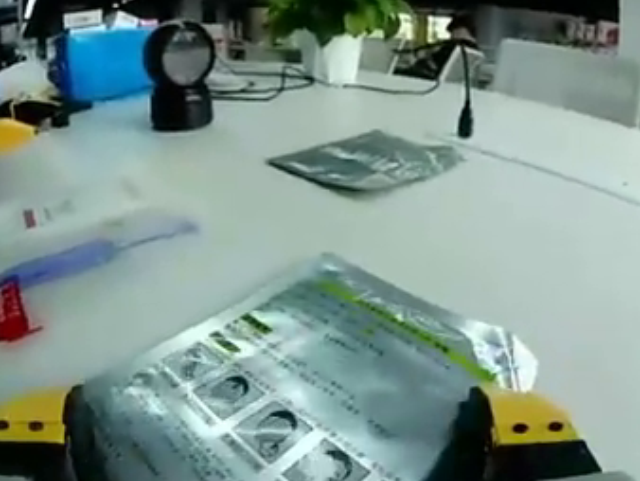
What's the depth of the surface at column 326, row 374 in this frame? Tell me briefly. Close to 12.9 centimeters.
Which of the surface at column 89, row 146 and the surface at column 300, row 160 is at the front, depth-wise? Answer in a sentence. The surface at column 300, row 160 is nearer the lens.
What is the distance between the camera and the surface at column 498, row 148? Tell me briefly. Approximately 41.8 centimeters.
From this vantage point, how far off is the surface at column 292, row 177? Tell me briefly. 31.7 centimeters or so.
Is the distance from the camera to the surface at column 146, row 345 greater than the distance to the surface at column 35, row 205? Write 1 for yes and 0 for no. 0
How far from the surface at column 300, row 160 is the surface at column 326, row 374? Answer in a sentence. It's about 24.6 centimeters.
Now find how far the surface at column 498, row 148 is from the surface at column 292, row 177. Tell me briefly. roughly 25.3 centimeters
